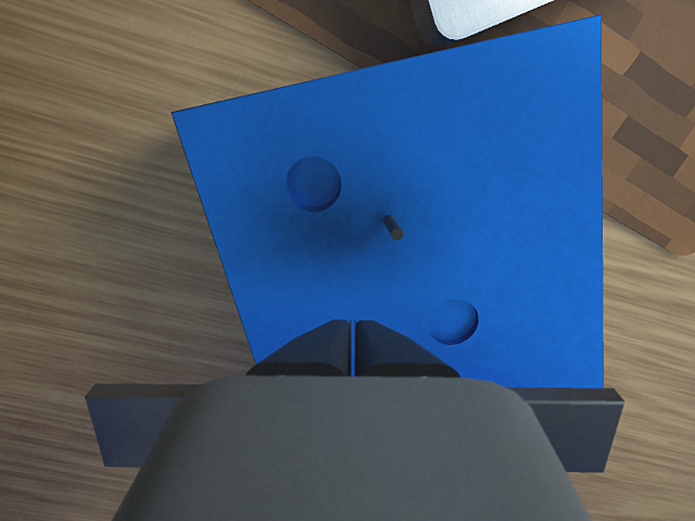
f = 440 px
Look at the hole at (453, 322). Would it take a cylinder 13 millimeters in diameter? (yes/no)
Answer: yes
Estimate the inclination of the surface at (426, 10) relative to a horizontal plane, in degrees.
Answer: about 89°
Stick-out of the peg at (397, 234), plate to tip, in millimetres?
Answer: about 22 millimeters
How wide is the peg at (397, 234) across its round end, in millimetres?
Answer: about 5 millimeters
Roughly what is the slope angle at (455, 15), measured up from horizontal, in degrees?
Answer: about 0°
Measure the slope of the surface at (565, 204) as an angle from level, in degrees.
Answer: about 0°
